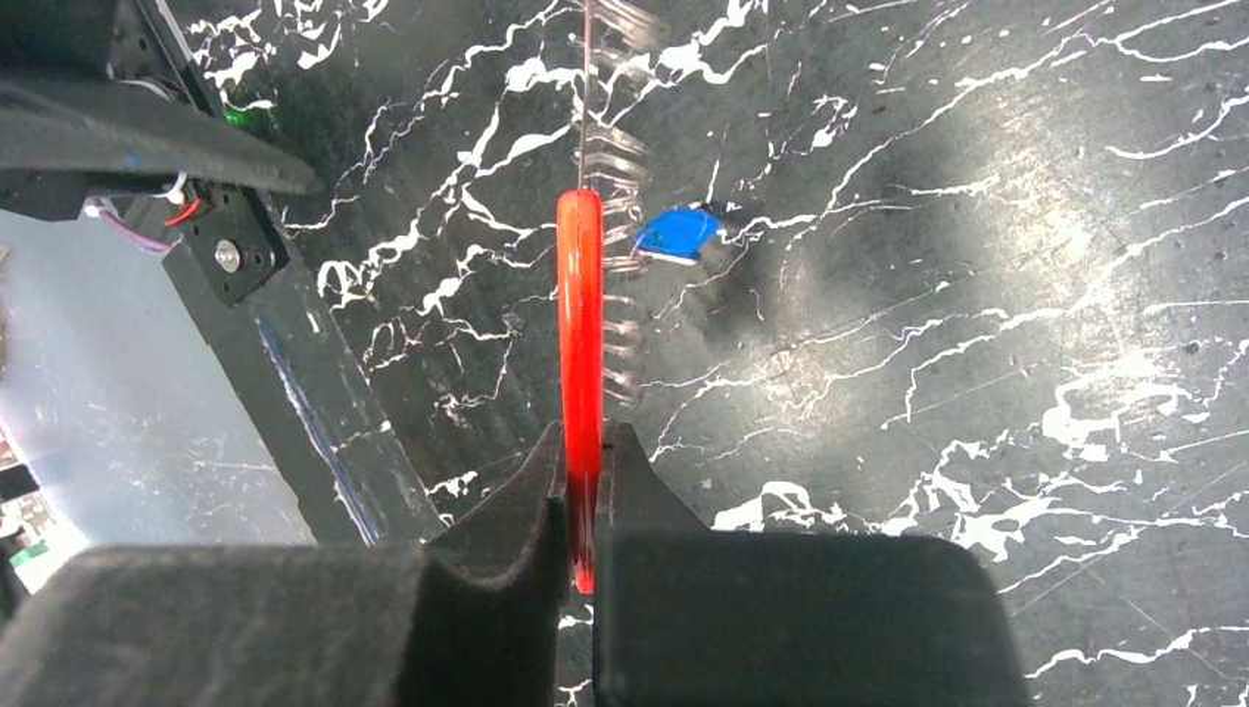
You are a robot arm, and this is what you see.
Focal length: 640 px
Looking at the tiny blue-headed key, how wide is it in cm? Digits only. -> 3
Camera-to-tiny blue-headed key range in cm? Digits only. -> 27
